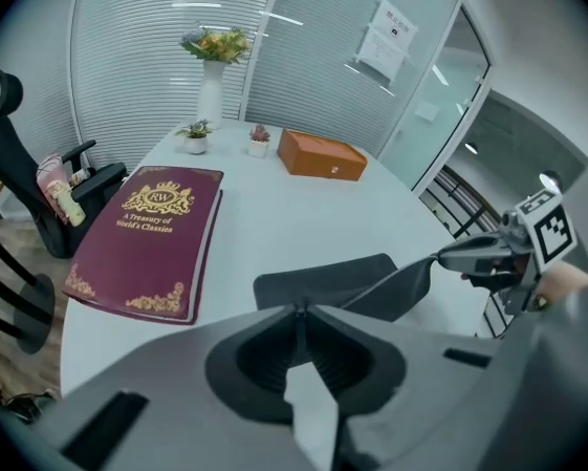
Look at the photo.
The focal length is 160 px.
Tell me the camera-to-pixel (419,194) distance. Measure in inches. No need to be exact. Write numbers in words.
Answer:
sixty-seven inches
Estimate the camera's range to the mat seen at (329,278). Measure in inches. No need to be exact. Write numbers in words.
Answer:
nine inches
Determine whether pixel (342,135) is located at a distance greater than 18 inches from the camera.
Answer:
yep
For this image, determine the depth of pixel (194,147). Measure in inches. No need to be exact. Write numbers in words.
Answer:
thirteen inches
